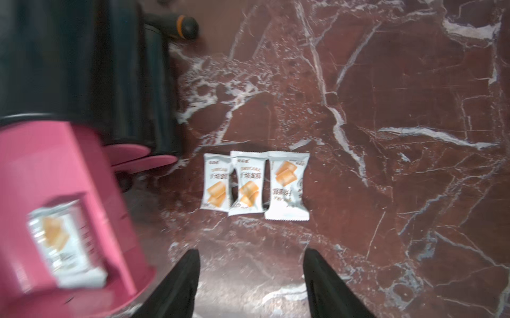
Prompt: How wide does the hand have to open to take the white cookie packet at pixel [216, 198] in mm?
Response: 37 mm

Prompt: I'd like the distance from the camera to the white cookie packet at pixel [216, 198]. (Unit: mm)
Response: 250 mm

